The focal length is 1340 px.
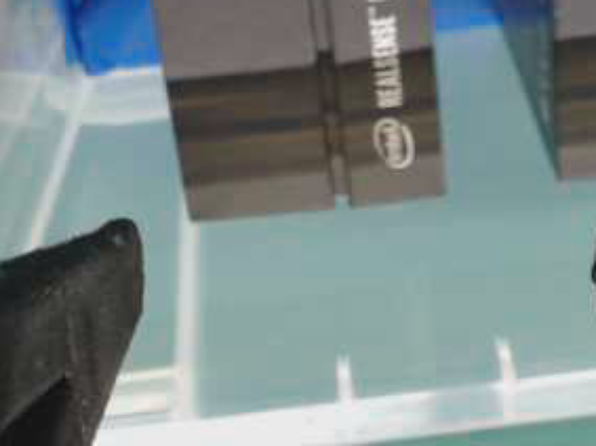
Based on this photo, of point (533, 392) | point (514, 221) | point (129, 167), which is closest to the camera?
point (533, 392)

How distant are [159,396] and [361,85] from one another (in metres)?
0.07

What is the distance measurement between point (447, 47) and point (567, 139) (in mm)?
88

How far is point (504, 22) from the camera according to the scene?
34.3 centimetres

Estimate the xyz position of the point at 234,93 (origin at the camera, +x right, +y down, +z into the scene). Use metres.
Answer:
(-0.013, -0.026, 0.272)

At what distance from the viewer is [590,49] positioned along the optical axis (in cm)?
26.9

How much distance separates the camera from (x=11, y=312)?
12.6 centimetres

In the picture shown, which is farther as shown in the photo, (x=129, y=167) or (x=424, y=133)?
(x=129, y=167)

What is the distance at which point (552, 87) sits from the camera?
27.5 centimetres

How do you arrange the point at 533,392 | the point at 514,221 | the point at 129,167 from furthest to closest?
1. the point at 129,167
2. the point at 514,221
3. the point at 533,392

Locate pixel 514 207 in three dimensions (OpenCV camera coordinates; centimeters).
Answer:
(4.9, -0.4, 30.2)

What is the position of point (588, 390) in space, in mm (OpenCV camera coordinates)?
(56, 32, 255)

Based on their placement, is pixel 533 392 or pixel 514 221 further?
pixel 514 221

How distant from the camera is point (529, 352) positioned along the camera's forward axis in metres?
0.26

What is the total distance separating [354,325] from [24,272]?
0.14 m

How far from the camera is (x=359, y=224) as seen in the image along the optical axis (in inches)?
11.86

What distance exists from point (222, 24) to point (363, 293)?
0.06 meters

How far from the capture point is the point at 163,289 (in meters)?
0.28

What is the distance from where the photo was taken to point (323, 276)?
0.935 feet

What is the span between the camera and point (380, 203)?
284mm

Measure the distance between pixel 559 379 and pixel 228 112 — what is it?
8.5 cm
